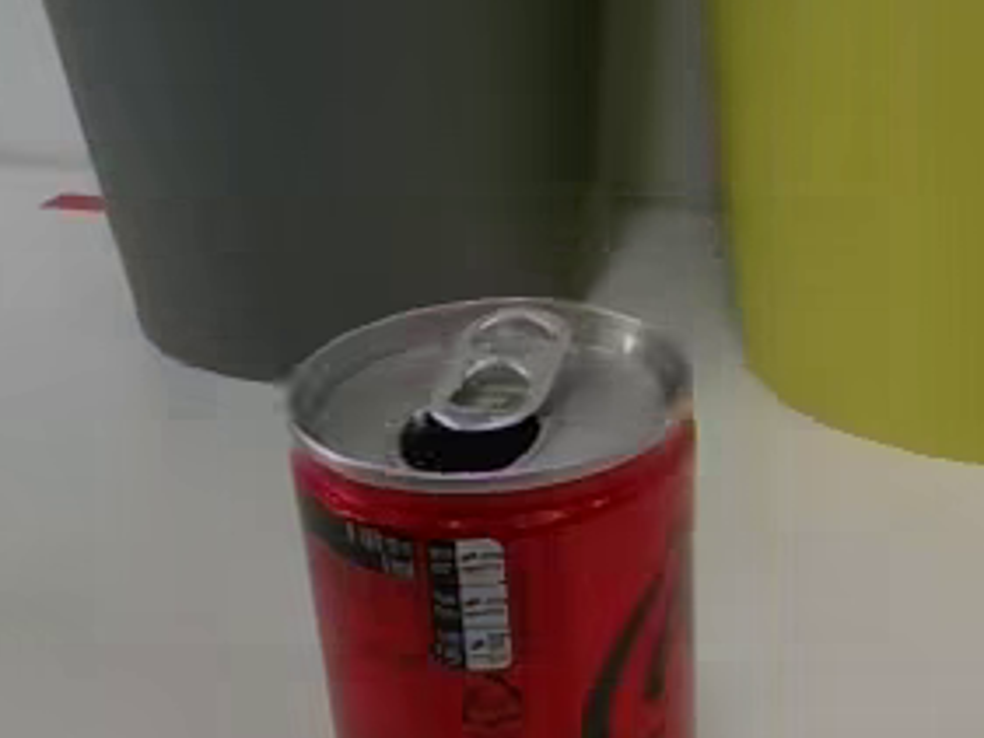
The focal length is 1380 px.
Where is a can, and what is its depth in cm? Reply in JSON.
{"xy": [502, 554], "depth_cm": 15.7}
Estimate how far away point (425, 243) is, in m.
0.40
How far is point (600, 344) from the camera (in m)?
0.18
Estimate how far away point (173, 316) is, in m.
0.43
